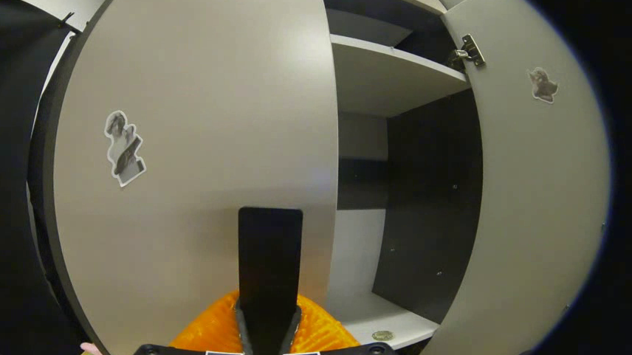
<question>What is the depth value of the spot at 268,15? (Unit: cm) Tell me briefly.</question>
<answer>In camera coordinates, the spot at 268,15 has a depth of 17.2 cm.</answer>
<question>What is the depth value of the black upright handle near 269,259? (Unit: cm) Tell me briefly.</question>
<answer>In camera coordinates, the black upright handle near 269,259 has a depth of 11.2 cm.</answer>
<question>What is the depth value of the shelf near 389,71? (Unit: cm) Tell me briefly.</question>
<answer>In camera coordinates, the shelf near 389,71 has a depth of 26.6 cm.</answer>
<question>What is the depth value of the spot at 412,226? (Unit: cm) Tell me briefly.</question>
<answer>In camera coordinates, the spot at 412,226 has a depth of 40.1 cm.</answer>
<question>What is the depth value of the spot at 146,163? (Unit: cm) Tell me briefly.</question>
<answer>In camera coordinates, the spot at 146,163 has a depth of 14.2 cm.</answer>
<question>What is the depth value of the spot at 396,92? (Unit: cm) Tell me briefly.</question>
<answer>In camera coordinates, the spot at 396,92 has a depth of 33.7 cm.</answer>
